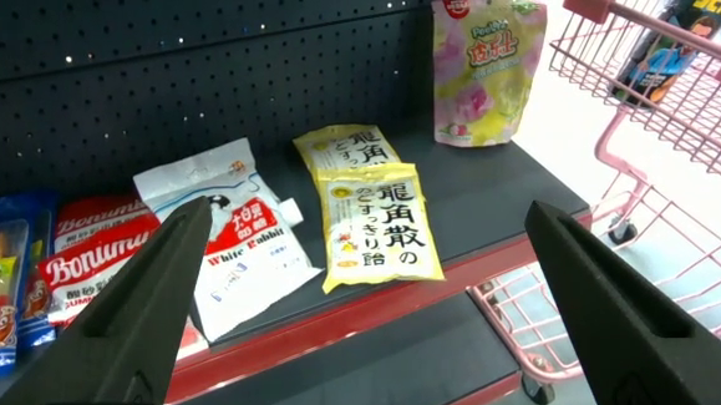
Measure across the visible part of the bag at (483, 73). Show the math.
Real span ≈ 14.8 cm
Opposite edges: (435, 73), (534, 73)
Span in the image = 534 - 435 = 99 px
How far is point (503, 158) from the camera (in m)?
0.605
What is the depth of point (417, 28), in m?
0.573
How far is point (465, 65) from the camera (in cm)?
55.9
